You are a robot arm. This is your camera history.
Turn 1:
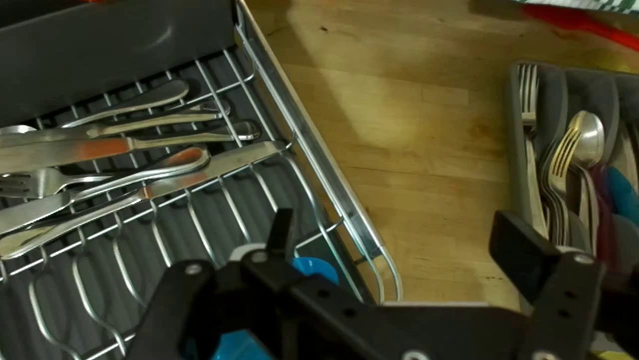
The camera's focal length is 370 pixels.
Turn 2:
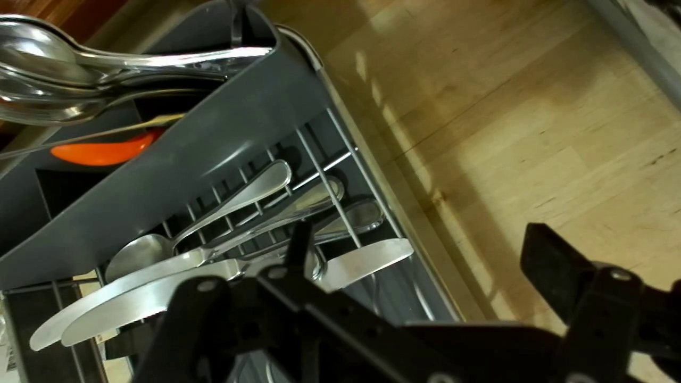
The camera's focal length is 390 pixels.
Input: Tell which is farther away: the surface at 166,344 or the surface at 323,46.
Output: the surface at 323,46
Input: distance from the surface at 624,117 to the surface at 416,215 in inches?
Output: 6.3 inches
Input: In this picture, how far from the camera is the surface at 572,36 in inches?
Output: 11.2 inches
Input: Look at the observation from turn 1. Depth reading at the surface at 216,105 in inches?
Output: 14.3 inches
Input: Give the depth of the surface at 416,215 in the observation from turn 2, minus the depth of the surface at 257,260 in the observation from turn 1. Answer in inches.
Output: 8.0 inches
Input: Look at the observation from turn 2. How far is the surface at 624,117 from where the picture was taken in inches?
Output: 10.8 inches
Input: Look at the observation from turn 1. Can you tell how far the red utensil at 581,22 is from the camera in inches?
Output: 19.4 inches
